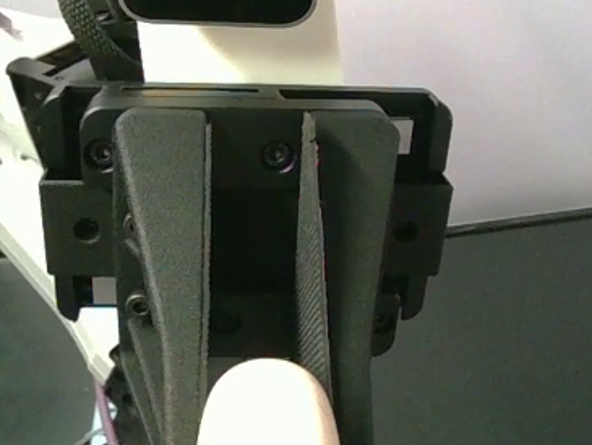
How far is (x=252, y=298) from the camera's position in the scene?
0.551 ft

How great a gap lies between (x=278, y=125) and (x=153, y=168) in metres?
0.030

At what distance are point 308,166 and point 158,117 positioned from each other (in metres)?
0.034

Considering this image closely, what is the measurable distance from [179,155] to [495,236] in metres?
0.627

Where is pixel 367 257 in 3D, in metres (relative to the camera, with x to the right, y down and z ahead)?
(0.014, 0.007, 0.141)

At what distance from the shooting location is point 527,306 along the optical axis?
2.134 ft

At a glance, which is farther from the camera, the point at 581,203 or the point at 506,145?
the point at 581,203

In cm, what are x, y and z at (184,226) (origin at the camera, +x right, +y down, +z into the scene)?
(-2.2, 0.1, 13.8)

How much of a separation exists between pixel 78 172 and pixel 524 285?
0.569 meters

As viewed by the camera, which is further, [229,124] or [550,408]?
[550,408]

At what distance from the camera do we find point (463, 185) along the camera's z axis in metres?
0.762

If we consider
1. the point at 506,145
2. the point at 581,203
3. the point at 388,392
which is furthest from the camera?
the point at 581,203

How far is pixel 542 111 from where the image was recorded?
72.1 centimetres

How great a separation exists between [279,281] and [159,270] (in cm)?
4.1

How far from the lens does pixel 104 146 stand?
161 millimetres

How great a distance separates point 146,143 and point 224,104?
21 millimetres

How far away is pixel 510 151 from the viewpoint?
744 millimetres

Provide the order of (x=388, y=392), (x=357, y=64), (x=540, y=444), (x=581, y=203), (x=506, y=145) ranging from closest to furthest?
(x=540, y=444) → (x=388, y=392) → (x=357, y=64) → (x=506, y=145) → (x=581, y=203)

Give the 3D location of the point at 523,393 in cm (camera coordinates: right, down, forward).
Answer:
(18.0, 13.6, 57.4)

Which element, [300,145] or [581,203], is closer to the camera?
[300,145]

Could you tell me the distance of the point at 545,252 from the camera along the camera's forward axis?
70.4 centimetres

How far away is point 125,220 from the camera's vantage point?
156 mm

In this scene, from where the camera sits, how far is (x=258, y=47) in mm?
169
